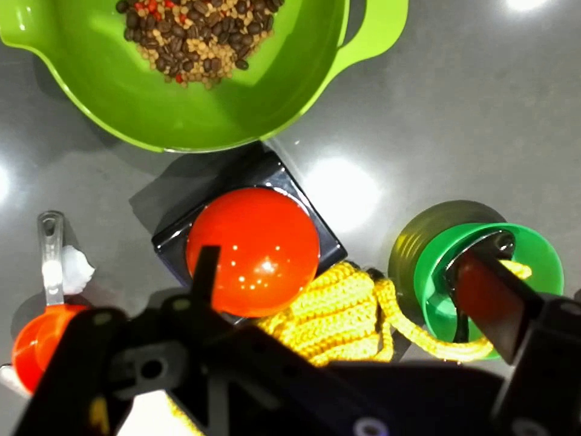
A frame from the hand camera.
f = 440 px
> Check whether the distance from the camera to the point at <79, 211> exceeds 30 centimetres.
yes
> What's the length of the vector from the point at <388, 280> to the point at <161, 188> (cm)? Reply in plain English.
A string stretched from the point at <388, 280> to the point at <161, 188> would measure 20.9 centimetres.
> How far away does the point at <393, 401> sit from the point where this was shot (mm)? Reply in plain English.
Looking through the camera, the point at <393, 401> is about 85 millimetres away.
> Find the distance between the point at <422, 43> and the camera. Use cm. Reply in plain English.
In camera coordinates, the point at <422, 43> has a depth of 36.7 centimetres.
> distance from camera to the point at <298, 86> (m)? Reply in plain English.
In this image, the depth of the point at <298, 86> is roughly 0.300 metres.
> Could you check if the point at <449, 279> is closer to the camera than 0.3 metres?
no
